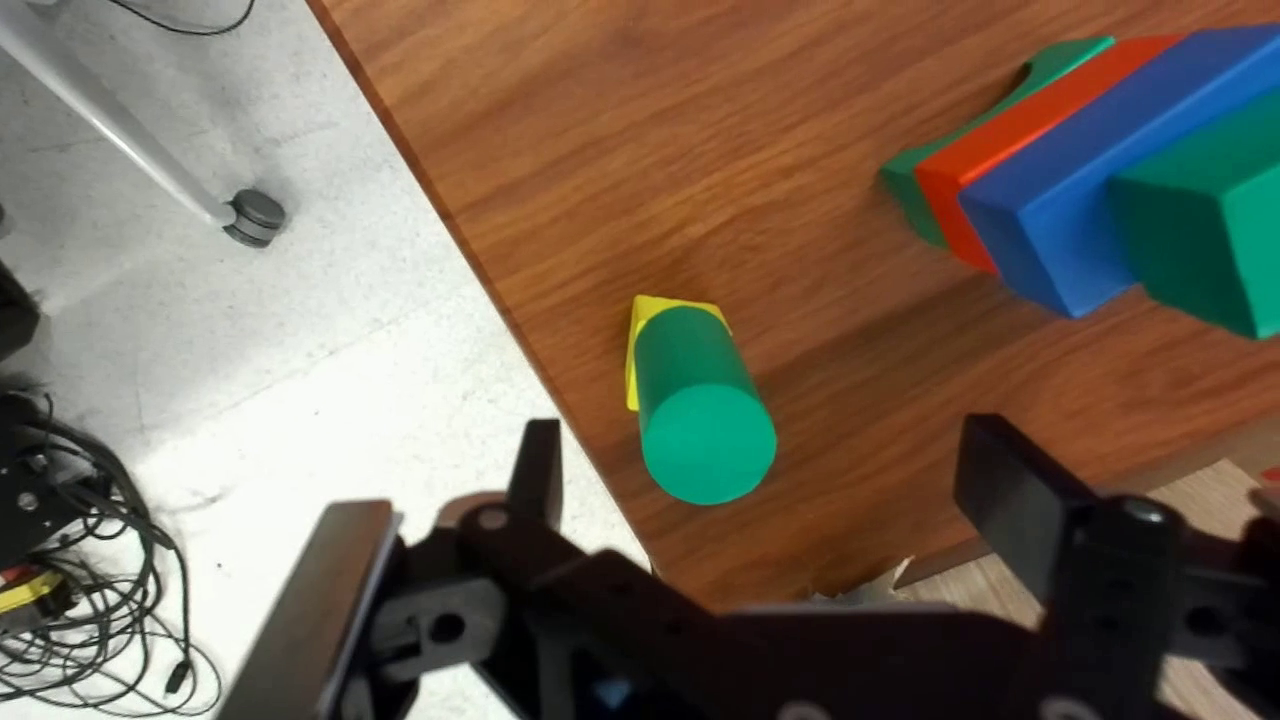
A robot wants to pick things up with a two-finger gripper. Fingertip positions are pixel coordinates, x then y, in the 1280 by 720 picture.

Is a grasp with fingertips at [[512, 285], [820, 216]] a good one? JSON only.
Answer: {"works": false, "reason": "misses"}

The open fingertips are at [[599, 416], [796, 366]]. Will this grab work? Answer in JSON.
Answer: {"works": true}

